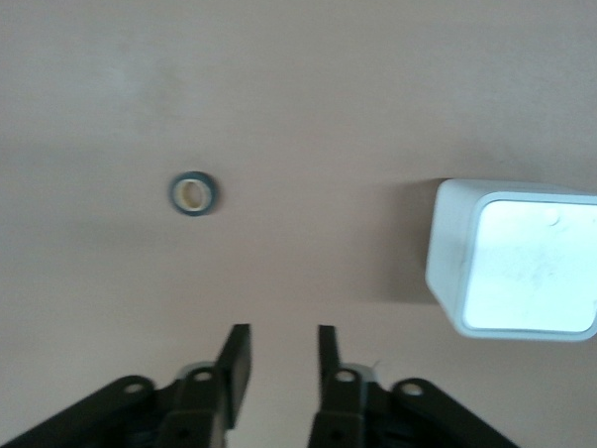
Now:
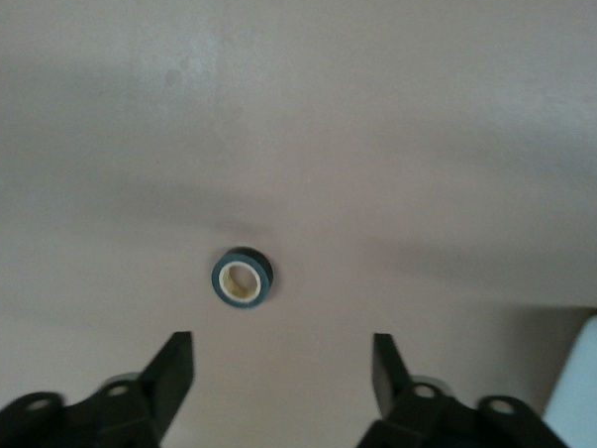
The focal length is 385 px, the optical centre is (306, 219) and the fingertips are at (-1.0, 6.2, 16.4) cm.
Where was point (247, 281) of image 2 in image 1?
[197, 195]
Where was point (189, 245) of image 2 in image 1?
[150, 173]
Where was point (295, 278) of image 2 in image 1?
[233, 189]
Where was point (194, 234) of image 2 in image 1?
[154, 164]
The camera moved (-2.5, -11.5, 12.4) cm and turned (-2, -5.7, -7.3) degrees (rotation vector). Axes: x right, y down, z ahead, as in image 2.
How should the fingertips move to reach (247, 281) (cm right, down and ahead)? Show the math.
Same point in image 1: (197, 195)
Lens distortion: small
With the camera's turn undone = (197, 195) rotated by (2, 5.7, 7.3) degrees = (242, 171)
Shift in y = 171 − 281 = -110 px
Pixels from centre = 171 − 219 = -48 px
Depth = (focal length × move down − pixels from centre × move ahead) / shift = (385 × (-11.5) − (-48) × 12.4) / (-110) = (-4427.5 − (-595.2)) / (-110) = -3832.3 / (-110) = 34.8 cm
Right of the camera = (x − centre x) × depth / focal length = (247 − 306) × 34.8 / 385 = -5.3 cm
Down from the camera = (y − centre y) × depth / focal length = (281 − 219) × 34.8 / 385 = 5.6 cm
From the fingertips = (right, down, depth) − fingertips = (-5.3, 5.6, 34.8) − (-1.0, 6.2, 16.4) = (-4.3, -0.6, 18.4) cm
Is that point where the fingertips would close? no
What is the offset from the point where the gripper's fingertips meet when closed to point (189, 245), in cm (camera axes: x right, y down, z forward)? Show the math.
Same point in image 1: (150, 173)
Lens distortion: small
With the camera's turn undone = (150, 173) rotated by (2, 5.7, 7.3) degrees = (200, 145)
Shift in y = 145 − 245 = -100 px
Pixels from centre = 145 − 219 = -74 px
Depth = (focal length × move down − pixels from centre × move ahead) / shift = (385 × (-11.5) − (-74) × 12.4) / (-100) = (-4427.5 − (-917.6)) / (-100) = -3509.9 / (-100) = 35.1 cm
Right of the camera = (x − centre x) × depth / focal length = (189 − 306) × 35.1 / 385 = -10.7 cm
Down from the camera = (y − centre y) × depth / focal length = (245 − 219) × 35.1 / 385 = 2.4 cm
From the fingertips = (right, down, depth) − fingertips = (-10.7, 2.4, 35.1) − (-1.0, 6.2, 16.4) = (-9.7, -3.8, 18.7) cm
Is that point where the fingertips would close? no
